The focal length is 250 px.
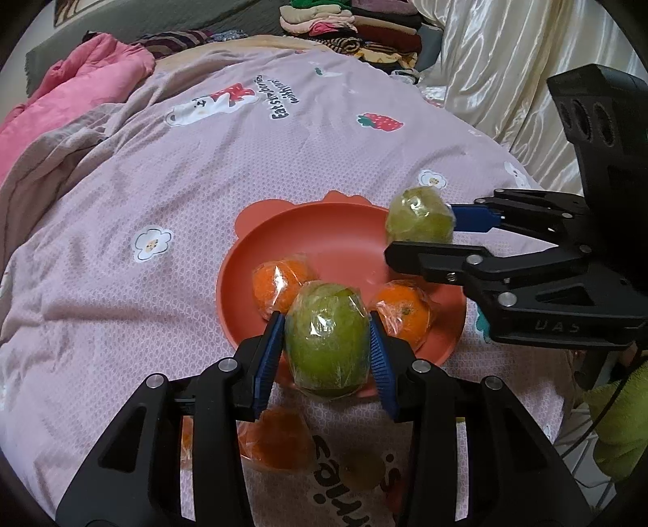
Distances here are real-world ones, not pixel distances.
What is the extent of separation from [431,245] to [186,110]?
378 millimetres

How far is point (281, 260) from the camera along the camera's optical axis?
0.143 m

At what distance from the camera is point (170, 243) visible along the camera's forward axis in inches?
6.36

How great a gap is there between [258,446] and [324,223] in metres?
0.151

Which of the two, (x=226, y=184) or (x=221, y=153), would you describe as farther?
(x=221, y=153)

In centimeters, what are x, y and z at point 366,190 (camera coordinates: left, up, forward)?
(-3.9, 6.3, 22.1)

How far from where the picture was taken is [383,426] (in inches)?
4.80

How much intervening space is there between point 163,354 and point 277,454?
0.300ft

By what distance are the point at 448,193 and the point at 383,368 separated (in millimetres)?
215

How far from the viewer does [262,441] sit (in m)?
0.086

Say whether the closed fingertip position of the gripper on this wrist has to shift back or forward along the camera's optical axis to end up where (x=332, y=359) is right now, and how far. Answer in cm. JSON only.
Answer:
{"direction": "back", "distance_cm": 3.8}

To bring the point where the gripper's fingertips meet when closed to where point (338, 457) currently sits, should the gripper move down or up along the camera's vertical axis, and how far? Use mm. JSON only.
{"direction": "down", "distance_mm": 79}

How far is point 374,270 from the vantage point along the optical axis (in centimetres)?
17.5

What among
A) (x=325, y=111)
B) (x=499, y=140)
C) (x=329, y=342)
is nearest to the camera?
(x=329, y=342)

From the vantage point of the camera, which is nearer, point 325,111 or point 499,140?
point 325,111

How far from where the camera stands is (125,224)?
0.158 meters

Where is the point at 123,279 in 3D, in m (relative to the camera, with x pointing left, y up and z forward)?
(0.139, -0.014, 0.132)

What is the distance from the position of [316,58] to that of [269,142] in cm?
57.4

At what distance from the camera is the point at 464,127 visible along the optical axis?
0.396 meters

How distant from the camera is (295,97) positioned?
343 mm

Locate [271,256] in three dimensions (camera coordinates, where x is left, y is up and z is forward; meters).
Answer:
(0.035, 0.002, 0.167)

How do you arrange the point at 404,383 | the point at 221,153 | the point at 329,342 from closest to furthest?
the point at 404,383 → the point at 329,342 → the point at 221,153

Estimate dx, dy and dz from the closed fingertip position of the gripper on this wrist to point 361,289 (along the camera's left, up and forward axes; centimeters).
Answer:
(-2.6, 1.4, 3.6)

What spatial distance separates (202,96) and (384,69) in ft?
4.620

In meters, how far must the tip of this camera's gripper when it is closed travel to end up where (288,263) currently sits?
0.039

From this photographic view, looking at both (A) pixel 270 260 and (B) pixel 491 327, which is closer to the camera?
(B) pixel 491 327

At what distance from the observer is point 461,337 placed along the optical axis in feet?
0.508
